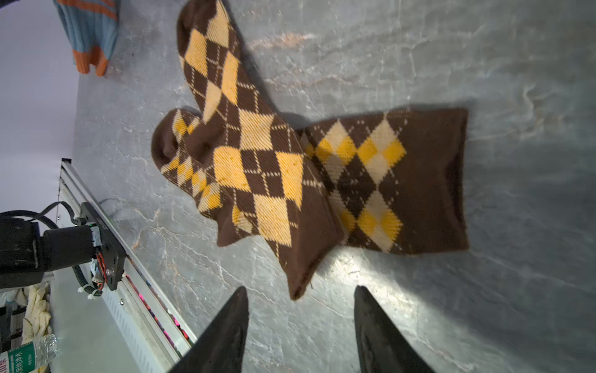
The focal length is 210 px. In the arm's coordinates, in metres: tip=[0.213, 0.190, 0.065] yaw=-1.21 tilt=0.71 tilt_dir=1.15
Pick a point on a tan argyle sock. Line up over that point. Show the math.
Tan argyle sock: at (388, 159)
Where the gripper would land: (342, 262)
Offset right in the picture ~ 0.030 m
Offset up in the picture ~ 0.063 m
Picture right, in the arm's axes = (cos(yaw), sin(yaw)) = (cos(-1.21), sin(-1.21)) = (0.353, -0.936)
Picture up, in the arm's axes = (-sin(yaw), cos(yaw)) = (0.936, 0.353)
Move = offset right * picture right + offset up * picture up = 0.030 * (0.353, -0.936) + 0.063 * (0.936, 0.353) = (0.070, -0.006) m
New position = tip + move = (0.213, 0.190) + (0.070, -0.006) = (0.283, 0.184) m
Length of the move = sqrt(0.070**2 + (-0.006)**2) = 0.070 m
Lined up before moving (within 0.02 m)? 0.070 >= 0.02, so no
